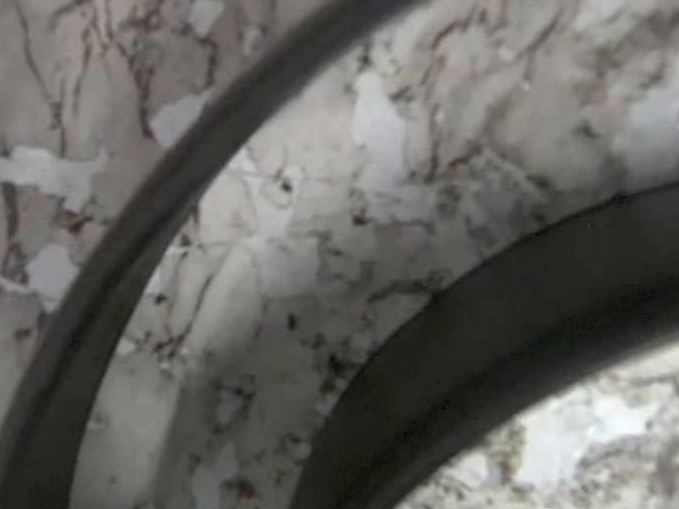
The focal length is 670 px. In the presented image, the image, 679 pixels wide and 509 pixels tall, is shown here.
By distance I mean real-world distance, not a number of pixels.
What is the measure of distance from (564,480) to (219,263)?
0.06 meters

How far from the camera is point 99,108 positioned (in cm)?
9.0

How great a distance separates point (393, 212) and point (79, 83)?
0.154ft

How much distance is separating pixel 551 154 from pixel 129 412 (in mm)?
71

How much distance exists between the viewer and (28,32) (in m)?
0.09

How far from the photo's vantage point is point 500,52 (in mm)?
88

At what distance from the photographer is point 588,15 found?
8.6cm

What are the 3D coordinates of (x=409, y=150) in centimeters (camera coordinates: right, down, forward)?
(0.9, -1.3, 9.1)

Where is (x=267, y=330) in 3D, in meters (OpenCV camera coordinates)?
(-0.011, 0.010, 0.099)

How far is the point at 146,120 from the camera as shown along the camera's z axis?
0.297ft

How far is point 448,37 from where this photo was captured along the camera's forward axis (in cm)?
8.7

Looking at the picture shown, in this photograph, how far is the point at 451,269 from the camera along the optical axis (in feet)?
0.32

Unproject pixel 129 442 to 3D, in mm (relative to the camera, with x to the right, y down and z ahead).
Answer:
(-34, 27, 105)

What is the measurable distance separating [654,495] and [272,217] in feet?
0.22

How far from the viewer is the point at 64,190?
0.308 feet

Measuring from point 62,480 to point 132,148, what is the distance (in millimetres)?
52

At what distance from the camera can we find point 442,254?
0.10 m
